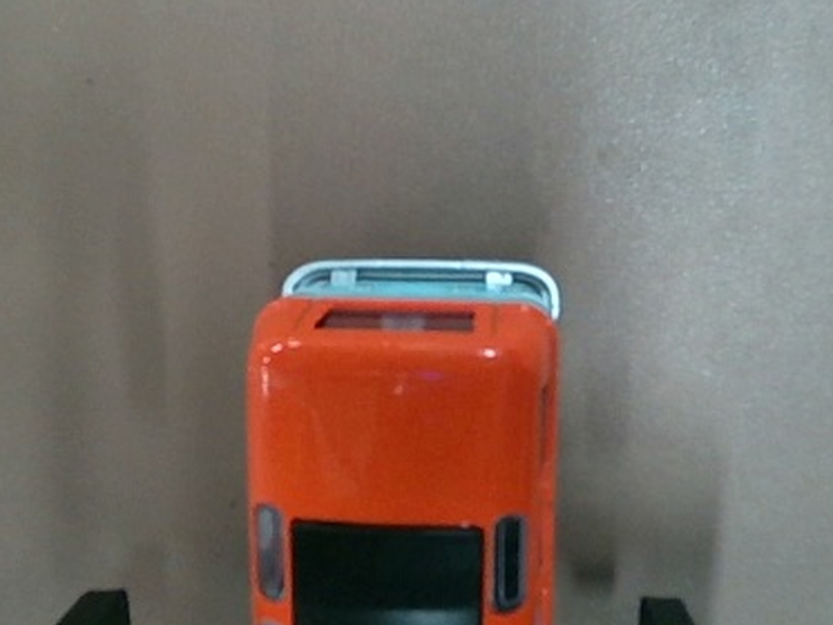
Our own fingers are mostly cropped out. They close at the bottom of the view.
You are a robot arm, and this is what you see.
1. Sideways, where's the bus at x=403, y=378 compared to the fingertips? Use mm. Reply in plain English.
I need to move sideways to line up with the bus at x=403, y=378, and the move is 4 millimeters to the right.
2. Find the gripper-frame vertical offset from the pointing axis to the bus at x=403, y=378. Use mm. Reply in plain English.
In the gripper's frame, the bus at x=403, y=378 sits relative to its pointing line, up or down, at 54 millimeters up.
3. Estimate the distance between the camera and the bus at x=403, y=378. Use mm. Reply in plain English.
Relative to the camera, the bus at x=403, y=378 sits at a depth of 119 millimeters.
